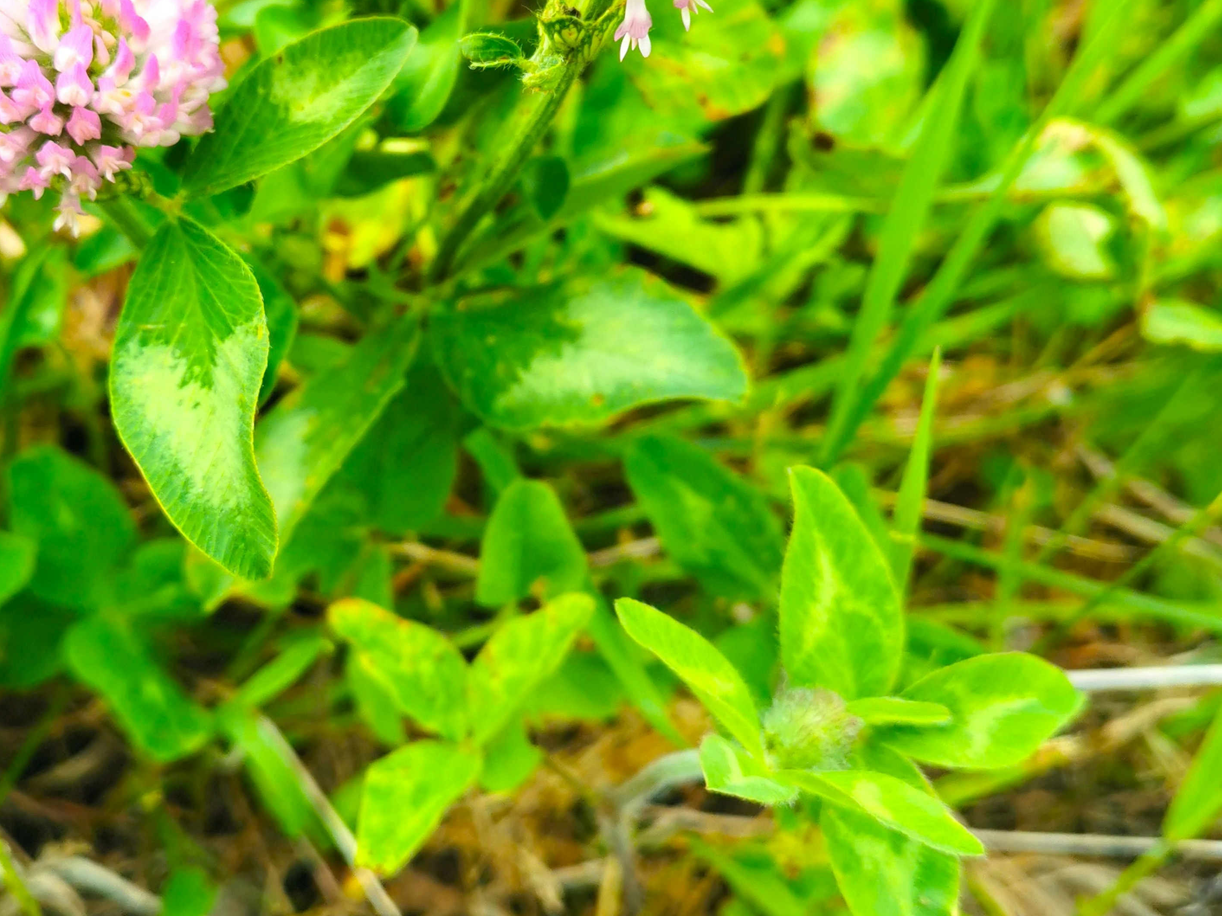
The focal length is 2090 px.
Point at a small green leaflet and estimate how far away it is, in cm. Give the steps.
Pixel: (195, 394)
Edges: (172, 225), (225, 567)
Span in the image = √((225 - 172)² + (567 - 225)²) = 346 px
Actual span ≈ 2.5 cm
Depth = focal length × actual span / span in the image = 2090 × 2.5 / 346 = 15.1 cm
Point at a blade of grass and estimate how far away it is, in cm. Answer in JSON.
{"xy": [1078, 72], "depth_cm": 19.6}
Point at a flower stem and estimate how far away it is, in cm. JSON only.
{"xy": [549, 85], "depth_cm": 14.9}
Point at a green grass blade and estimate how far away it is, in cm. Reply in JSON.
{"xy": [926, 156], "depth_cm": 18.4}
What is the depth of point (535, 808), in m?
0.21
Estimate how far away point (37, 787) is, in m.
0.21
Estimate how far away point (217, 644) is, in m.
0.21
